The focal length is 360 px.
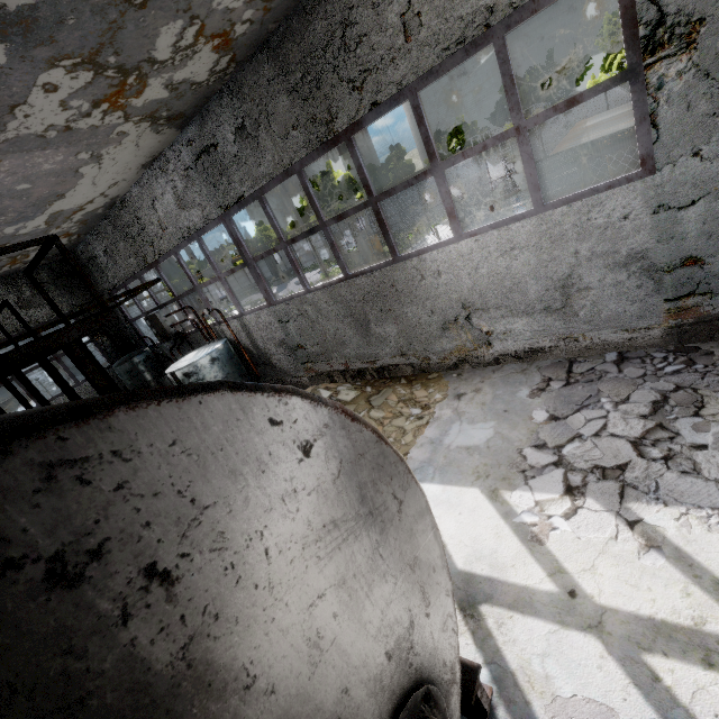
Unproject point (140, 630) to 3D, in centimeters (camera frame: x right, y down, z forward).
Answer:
(-68, 85, 112)

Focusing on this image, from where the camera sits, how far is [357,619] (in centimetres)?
187

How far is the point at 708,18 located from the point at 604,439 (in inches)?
187

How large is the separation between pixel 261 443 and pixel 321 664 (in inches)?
42.3

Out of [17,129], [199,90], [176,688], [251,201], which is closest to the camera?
[176,688]

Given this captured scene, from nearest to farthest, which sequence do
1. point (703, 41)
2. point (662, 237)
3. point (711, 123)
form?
1. point (703, 41)
2. point (711, 123)
3. point (662, 237)

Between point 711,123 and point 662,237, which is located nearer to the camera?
point 711,123

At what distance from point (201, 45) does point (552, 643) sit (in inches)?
339

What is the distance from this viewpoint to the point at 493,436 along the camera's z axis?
18.2 ft

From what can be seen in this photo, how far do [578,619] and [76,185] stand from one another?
453 inches

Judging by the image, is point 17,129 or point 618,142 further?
point 618,142

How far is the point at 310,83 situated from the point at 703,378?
748 centimetres

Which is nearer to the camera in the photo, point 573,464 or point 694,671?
point 694,671

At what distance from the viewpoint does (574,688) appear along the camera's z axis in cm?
278

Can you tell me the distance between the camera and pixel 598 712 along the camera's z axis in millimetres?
2615

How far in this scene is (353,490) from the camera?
1964mm

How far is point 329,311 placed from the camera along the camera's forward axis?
870 cm

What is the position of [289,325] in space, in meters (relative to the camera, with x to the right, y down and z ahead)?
(-1.89, -0.92, 9.67)

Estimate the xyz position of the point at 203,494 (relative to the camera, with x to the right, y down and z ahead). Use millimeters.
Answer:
(-575, 500, 1328)

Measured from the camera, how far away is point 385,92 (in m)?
5.67

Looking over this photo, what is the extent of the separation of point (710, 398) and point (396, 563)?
191 inches

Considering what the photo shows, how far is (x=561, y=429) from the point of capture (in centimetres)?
509

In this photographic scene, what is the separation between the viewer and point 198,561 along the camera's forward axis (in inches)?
50.6
